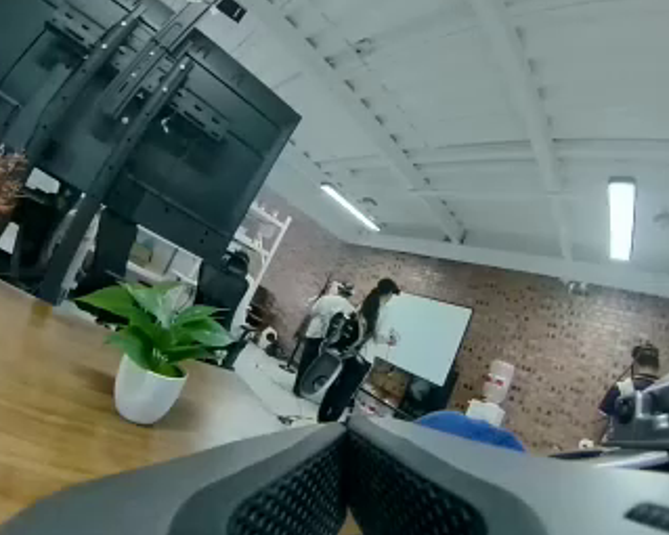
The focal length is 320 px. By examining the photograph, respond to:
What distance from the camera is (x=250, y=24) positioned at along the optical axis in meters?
2.32

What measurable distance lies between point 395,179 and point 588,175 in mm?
2130

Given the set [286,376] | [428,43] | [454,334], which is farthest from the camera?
[286,376]

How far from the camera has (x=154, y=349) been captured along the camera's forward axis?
1.362ft

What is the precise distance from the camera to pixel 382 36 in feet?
6.59

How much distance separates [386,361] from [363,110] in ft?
9.11

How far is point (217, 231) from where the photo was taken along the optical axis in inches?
41.84

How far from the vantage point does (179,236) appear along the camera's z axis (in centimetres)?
96.9

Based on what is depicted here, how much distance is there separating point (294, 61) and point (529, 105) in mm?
2054

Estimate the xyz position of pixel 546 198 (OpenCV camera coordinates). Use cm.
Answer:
(210.9, -69.7, 277.4)

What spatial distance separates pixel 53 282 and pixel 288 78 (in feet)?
9.63

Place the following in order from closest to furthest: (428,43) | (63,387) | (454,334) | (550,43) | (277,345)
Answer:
(63,387), (550,43), (428,43), (454,334), (277,345)

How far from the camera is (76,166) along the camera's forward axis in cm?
75.0

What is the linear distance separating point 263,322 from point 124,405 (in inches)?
170.77

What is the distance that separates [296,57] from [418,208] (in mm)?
2493

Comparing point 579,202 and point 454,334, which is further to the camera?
point 454,334

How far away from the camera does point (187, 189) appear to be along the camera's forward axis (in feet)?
3.25

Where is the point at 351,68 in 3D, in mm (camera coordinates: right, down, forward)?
(137, -1698, 2437)

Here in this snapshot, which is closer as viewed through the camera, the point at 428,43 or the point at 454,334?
the point at 428,43

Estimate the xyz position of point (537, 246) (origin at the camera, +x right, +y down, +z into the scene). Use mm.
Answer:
(2507, -263, 3503)

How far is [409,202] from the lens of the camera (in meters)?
4.10

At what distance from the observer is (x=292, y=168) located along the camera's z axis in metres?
4.27

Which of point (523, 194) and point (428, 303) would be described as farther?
point (428, 303)
